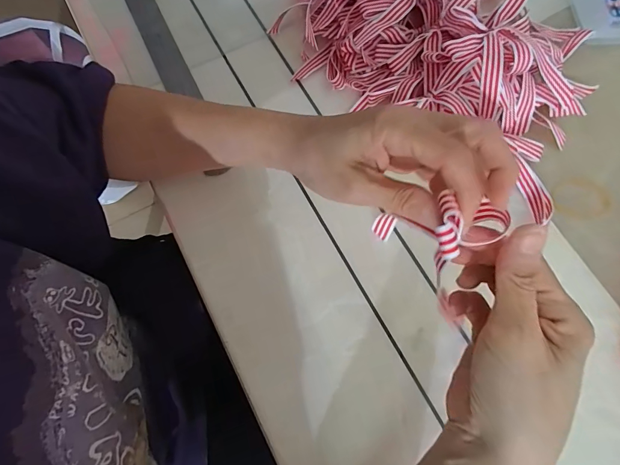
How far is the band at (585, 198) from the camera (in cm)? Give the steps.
Edges: (552, 198), (610, 198)
Real size ≈ 5.1 cm
Size in the image = 610 - 552 = 58 px
Focal length ≈ 370 px
Depth = focal length × real size / size in the image = 370 × 5.1 / 58 = 32.5 cm
